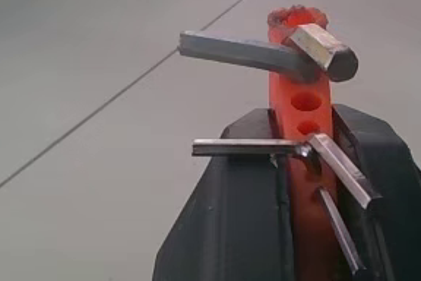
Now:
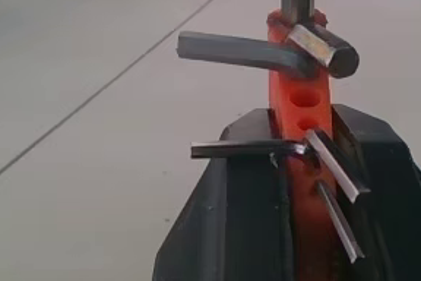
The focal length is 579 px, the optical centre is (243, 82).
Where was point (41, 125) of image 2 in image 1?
[83, 108]
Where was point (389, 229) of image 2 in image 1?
on the gripper
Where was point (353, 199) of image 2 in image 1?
on the gripper
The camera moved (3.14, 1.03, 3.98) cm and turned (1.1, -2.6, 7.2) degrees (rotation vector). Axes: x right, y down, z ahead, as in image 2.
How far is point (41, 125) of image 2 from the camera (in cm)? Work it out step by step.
In image 1: (83, 108)
Lens distortion: small
With the camera's turn undone = (83, 108) rotated by (-1.1, 2.6, -7.2) degrees = (116, 137)
Shift in x = 116 - 41 = 75 px
Pixels from centre = 116 - 243 = -127 px
Depth = (focal length · move right - pixels from centre · move ahead) / shift = (579 · 3.14 - (-127) · 3.98) / 75 = (1818.06 - (-505.46)) / 75 = 2323.52 / 75 = 31.0 cm
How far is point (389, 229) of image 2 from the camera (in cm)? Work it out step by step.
In image 1: it moves with the camera, so can't triangulate
Estimated depth ≈ 6.5 cm
